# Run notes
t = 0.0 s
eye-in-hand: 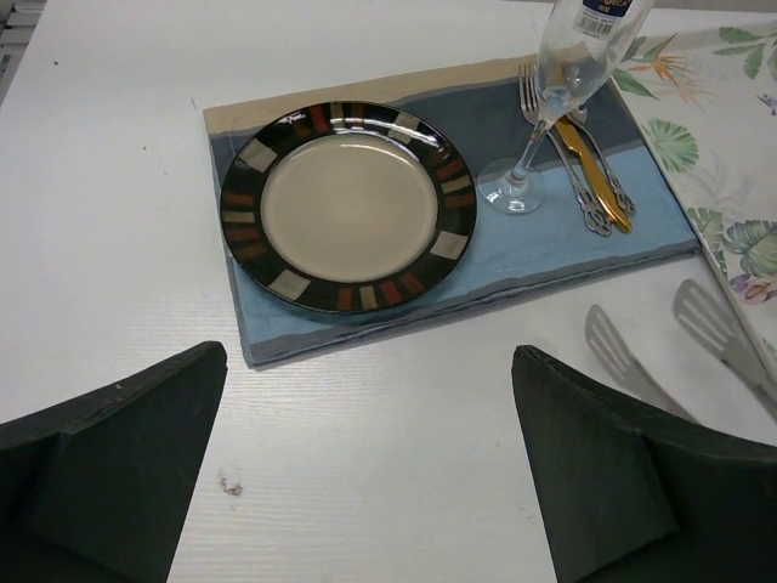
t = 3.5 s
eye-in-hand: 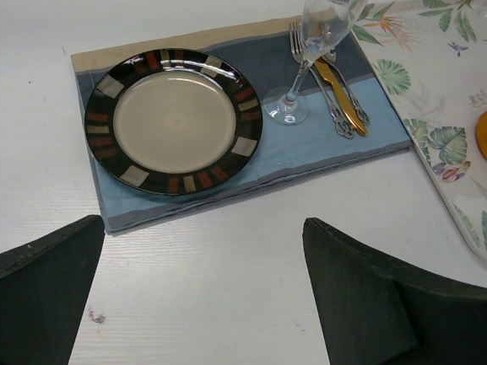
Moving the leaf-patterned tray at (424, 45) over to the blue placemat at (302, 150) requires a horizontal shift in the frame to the left.
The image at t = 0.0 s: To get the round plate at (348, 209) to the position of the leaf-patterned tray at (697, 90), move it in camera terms 37 centimetres right, 15 centimetres up and 9 centimetres forward.
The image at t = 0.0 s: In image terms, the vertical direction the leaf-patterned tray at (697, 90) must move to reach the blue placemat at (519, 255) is down.
